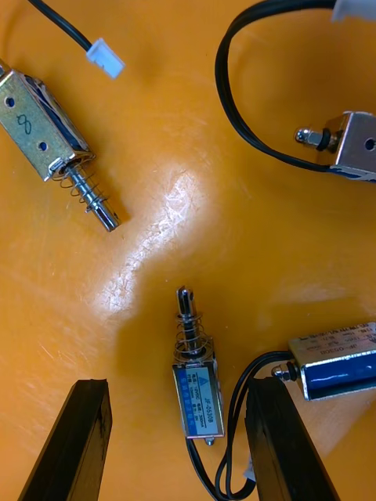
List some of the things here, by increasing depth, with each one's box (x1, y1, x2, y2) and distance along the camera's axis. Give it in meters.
1. metal solenoid: [0, 59, 120, 232]; 0.087 m
2. metal solenoid: [173, 287, 225, 445]; 0.098 m

